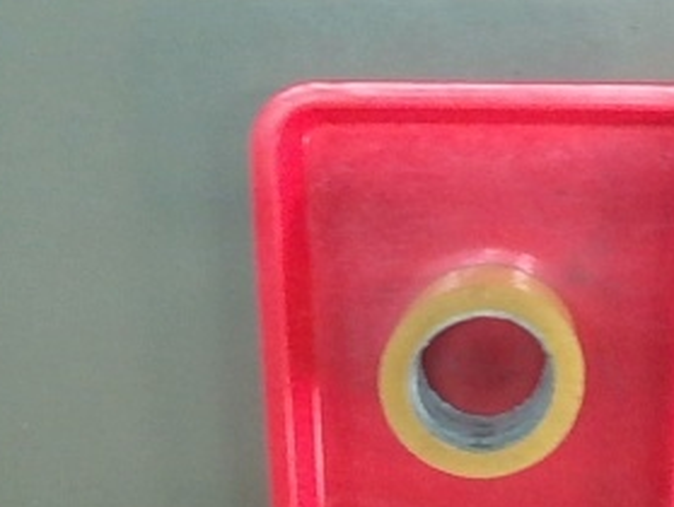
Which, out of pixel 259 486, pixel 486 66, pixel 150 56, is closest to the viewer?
pixel 486 66

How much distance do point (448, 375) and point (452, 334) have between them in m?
0.026

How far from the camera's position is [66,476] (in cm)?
61.7

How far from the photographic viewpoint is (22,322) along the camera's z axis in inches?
23.63

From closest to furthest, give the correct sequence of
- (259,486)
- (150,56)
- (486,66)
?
(486,66) < (150,56) < (259,486)

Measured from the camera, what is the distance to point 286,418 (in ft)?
1.817

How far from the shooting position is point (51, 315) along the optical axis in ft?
1.955

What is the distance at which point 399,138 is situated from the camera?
1.754ft

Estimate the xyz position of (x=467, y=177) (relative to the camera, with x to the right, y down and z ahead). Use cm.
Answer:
(7.5, -4.3, 53.2)

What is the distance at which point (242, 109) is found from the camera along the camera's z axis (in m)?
0.550

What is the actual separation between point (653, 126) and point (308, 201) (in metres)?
0.201

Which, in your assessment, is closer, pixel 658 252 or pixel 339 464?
pixel 658 252

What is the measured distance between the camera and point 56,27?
0.560 m

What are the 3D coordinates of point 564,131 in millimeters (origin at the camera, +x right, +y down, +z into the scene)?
(128, -69, 517)

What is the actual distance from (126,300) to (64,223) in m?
0.057

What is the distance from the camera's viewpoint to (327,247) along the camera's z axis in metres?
0.555

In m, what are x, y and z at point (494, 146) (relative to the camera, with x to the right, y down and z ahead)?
(0.089, -0.061, 0.526)

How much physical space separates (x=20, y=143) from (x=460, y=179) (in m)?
0.253

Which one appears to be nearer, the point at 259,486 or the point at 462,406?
the point at 462,406

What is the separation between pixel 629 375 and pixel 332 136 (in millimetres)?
223

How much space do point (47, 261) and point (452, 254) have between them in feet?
0.786

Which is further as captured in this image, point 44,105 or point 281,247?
point 44,105

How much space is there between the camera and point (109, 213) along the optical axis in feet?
1.891
